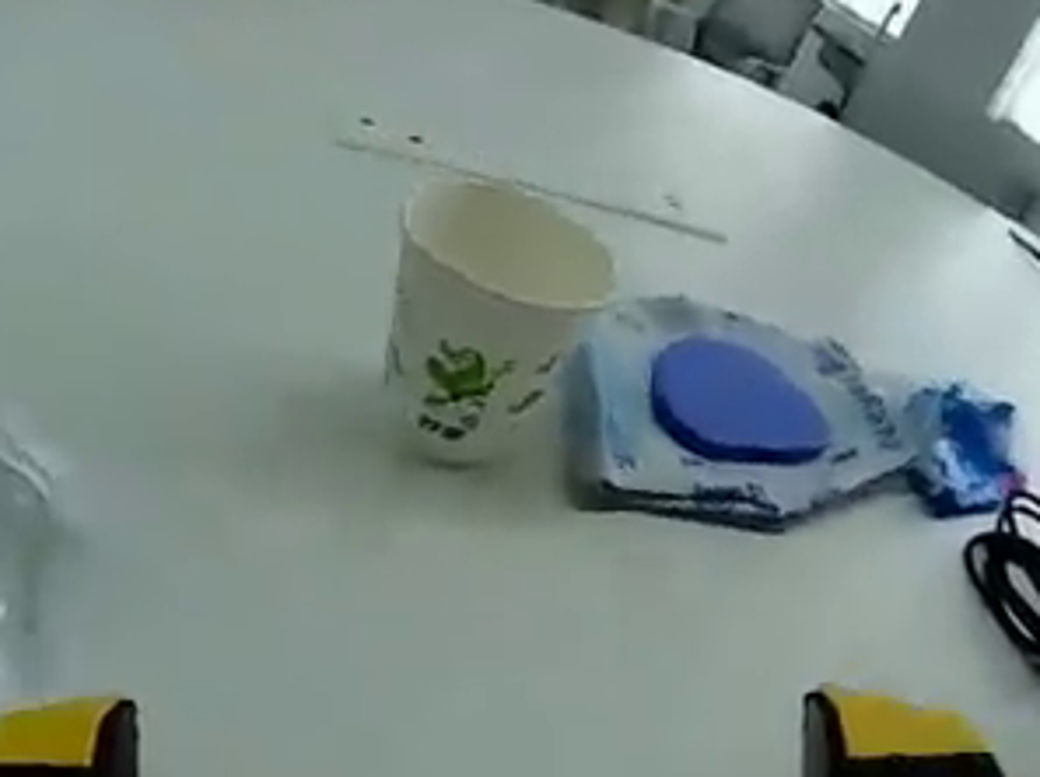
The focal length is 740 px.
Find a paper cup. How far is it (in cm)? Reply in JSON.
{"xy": [474, 379], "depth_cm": 23.4}
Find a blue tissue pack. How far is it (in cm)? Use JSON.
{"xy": [625, 460], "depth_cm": 28.3}
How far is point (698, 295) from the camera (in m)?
0.43
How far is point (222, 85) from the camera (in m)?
0.44
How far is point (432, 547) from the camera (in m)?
0.24
